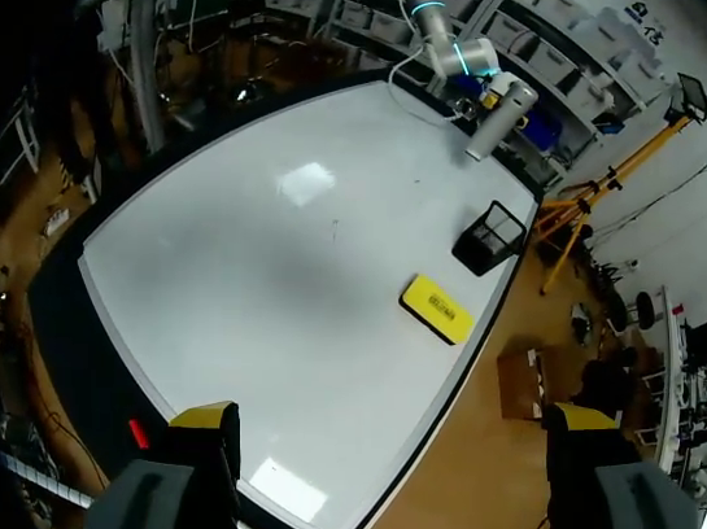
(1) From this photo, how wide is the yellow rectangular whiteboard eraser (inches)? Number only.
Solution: 2
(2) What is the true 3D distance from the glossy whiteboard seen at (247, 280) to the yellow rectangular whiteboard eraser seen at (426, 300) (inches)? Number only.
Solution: 10
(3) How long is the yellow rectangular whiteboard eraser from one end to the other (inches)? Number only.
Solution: 4
